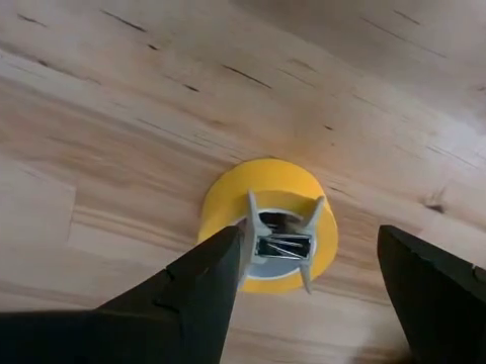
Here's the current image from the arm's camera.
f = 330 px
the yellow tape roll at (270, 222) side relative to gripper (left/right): left
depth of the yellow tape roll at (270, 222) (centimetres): 13.5
